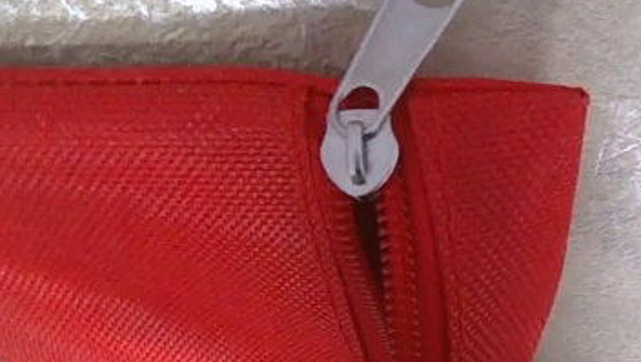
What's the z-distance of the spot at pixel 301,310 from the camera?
13 cm

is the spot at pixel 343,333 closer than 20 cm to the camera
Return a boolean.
true

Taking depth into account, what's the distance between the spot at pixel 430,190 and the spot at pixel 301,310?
3 cm

